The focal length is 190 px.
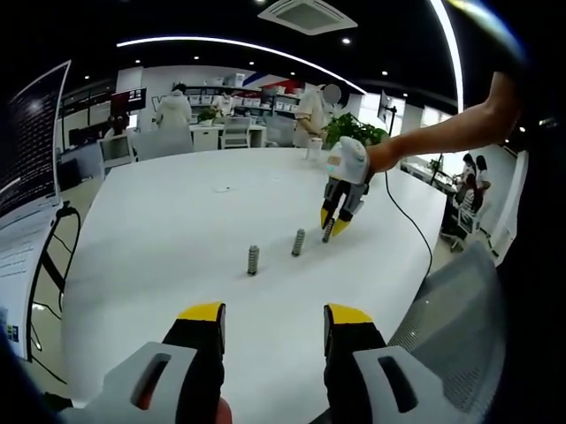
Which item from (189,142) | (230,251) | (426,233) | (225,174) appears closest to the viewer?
(230,251)

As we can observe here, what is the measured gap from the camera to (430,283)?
1.013 ft

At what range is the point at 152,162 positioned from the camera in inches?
31.63

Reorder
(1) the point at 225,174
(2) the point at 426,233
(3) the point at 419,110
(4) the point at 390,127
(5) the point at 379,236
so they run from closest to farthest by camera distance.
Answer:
(5) the point at 379,236 < (2) the point at 426,233 < (1) the point at 225,174 < (4) the point at 390,127 < (3) the point at 419,110

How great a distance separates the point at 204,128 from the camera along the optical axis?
8.413 feet

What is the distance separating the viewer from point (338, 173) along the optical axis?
0.962 feet

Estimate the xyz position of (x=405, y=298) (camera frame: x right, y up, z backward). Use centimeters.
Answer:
(24.9, -15.3, -28.2)

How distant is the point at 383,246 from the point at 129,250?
589 mm

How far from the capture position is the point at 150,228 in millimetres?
363

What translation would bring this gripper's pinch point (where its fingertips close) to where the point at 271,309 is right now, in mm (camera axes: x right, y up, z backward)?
(-14, -72, -137)

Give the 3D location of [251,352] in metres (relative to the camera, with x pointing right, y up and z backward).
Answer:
(-0.034, -0.166, -0.191)

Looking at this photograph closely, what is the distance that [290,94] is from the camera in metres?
5.12

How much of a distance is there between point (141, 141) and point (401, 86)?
584.5 centimetres

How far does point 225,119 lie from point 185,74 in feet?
10.75

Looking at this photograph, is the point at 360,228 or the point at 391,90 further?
the point at 391,90

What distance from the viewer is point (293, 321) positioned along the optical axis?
23.8 cm

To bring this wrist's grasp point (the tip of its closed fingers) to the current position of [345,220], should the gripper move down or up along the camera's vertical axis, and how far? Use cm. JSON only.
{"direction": "up", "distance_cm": 5.9}

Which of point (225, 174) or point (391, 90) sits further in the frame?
point (391, 90)

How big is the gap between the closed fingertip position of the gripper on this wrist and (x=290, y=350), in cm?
13.8

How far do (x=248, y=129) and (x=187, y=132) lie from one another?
2.00 m

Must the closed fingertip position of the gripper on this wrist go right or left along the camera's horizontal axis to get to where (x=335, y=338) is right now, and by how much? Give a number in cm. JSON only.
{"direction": "right", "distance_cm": 2.2}

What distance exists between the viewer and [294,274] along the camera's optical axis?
32.0 cm

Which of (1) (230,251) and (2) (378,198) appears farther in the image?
(2) (378,198)

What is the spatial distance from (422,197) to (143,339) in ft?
4.47

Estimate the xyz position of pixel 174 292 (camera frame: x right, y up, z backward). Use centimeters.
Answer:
(-16.2, -11.3, -24.4)

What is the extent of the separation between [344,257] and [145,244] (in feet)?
1.38

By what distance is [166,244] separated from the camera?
1.087 ft
